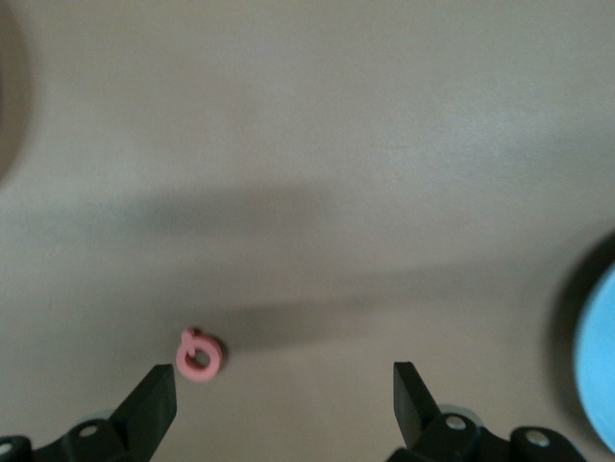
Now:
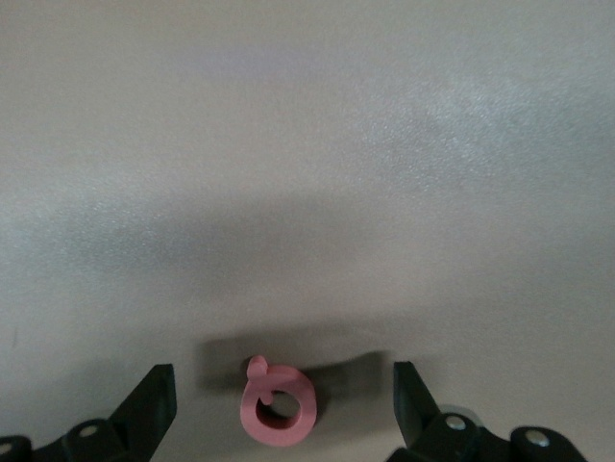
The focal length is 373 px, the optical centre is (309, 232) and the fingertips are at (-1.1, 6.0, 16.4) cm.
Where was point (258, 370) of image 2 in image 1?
[188, 336]
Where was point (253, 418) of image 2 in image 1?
[183, 363]
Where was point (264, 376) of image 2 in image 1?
[190, 339]
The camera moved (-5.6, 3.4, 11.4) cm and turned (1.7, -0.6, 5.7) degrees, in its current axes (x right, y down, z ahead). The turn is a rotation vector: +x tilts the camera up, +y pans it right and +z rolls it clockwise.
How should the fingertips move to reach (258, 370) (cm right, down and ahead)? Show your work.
Match in image 1: (188, 336)
Lens distortion: small
Without the rotation = (188, 336) rotated by (-1.7, 0.6, -5.7) degrees = (203, 359)
Disparity in x = 203 - 258 = -55 px
Pixels from centre = 203 - 309 = -106 px
Depth = (focal length × move right - pixels from centre × move ahead) / disparity = (373 × (-5.6) - (-106) × 11.4) / (-55) = (-2088.8 - (-1208.4)) / (-55) = -880.4 / (-55) = 16.0 cm
Right of the camera = (x - centre x) × depth / focal length = (258 - 309) × 16.0 / 373 = -2.2 cm
Down from the camera = (y - centre y) × depth / focal length = (370 - 232) × 16.0 / 373 = 5.9 cm
Offset = (right, down, depth) - fingertips = (-2.2, 5.9, 16.0) - (-1.1, 6.0, 16.4) = (-1.1, -0.1, -0.4) cm
Would closing now pinch that exact spot? yes
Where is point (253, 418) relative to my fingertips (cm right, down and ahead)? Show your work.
Match in image 1: (183, 363)
Lens distortion: small
Without the rotation = (183, 363) rotated by (-1.7, 0.6, -5.7) degrees = (200, 387)
Disparity in x = 200 - 253 = -53 px
Pixels from centre = 200 - 309 = -109 px
Depth = (focal length × move right - pixels from centre × move ahead) / disparity = (373 × (-5.6) - (-109) × 11.4) / (-53) = (-2088.8 - (-1242.6)) / (-53) = -846.2 / (-53) = 16.0 cm
Right of the camera = (x - centre x) × depth / focal length = (253 - 309) × 16.0 / 373 = -2.4 cm
Down from the camera = (y - centre y) × depth / focal length = (418 - 232) × 16.0 / 373 = 8.0 cm
Offset = (right, down, depth) - fingertips = (-2.4, 8.0, 16.0) - (-1.1, 6.0, 16.4) = (-1.3, 2.0, -0.4) cm
Would closing now pinch that exact spot? no
